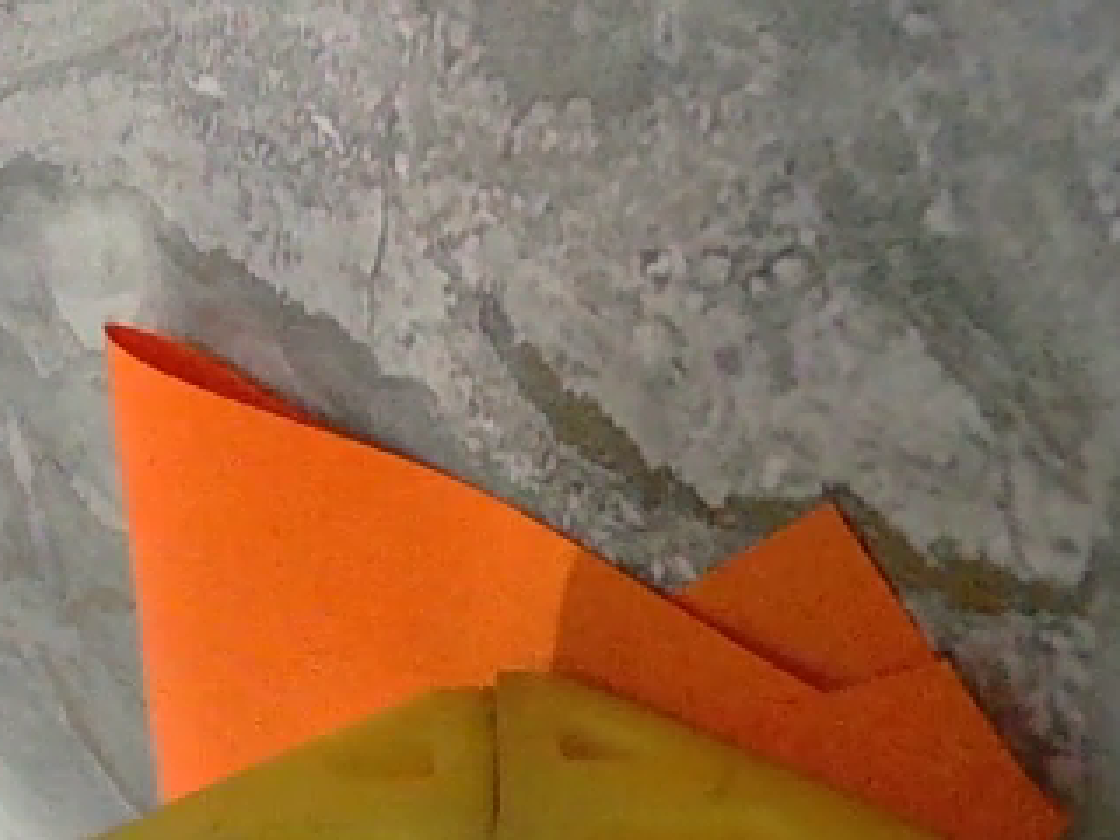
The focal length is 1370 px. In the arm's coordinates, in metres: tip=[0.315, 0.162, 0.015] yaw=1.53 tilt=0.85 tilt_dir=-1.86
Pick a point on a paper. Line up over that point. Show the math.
Paper: pixel (344, 586)
Spot straight below the gripper: (531, 731)
Gap right in the picture ≈ -0.020 m
Gap up in the picture ≈ 0.004 m
Picture right, in the arm's axes = (cos(yaw), sin(yaw)) = (cos(1.53), sin(1.53)) = (0.041, 0.999)
Picture up, in the arm's axes = (-sin(yaw), cos(yaw)) = (-0.999, 0.041)
Move = gap right × picture right + gap up × picture up = -0.020 × (0.041, 0.999) + 0.004 × (-0.999, 0.041) = (-0.005, -0.020) m
New position = tip + move = (0.315, 0.162) + (-0.005, -0.020) = (0.310, 0.142) m
Length of the move = √((-0.005)² + (-0.020)²) = 0.021 m
Lined up before moving (within 0.02 m)? 0.021 ≥ 0.02, so no
